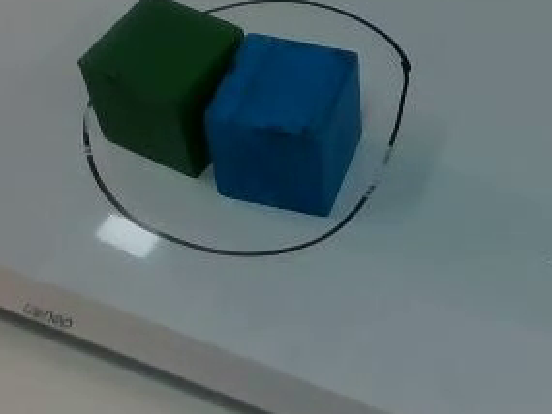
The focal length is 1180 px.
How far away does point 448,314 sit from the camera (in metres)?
0.45

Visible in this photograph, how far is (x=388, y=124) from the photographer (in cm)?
51.8

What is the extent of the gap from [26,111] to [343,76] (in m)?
0.16

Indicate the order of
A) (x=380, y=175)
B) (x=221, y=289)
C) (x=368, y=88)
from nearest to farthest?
(x=221, y=289) < (x=380, y=175) < (x=368, y=88)

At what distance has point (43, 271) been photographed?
481 millimetres

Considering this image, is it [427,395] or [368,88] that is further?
[368,88]

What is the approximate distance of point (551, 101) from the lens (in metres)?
0.52

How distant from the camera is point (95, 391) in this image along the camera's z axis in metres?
0.45

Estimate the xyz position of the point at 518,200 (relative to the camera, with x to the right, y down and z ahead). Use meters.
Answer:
(0.100, -0.003, 0.483)

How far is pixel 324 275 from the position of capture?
0.47 metres

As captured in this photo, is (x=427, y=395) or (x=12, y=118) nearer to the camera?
(x=427, y=395)

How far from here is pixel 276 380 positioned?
0.44 meters

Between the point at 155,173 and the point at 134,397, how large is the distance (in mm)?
109

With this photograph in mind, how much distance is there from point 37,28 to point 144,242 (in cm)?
15.0

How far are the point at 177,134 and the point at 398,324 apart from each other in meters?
0.12

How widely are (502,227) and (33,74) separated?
231 mm

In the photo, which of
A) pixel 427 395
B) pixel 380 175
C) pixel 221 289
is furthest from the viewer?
pixel 380 175

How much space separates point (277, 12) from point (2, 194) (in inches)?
6.27

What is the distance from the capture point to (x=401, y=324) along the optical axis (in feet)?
1.47

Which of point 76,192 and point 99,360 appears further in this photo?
point 76,192

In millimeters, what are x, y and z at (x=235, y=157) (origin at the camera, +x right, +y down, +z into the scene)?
(-16, -20, 472)

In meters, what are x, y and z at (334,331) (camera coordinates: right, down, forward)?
(0.022, 0.048, 0.449)

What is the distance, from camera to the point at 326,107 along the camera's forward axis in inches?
17.97
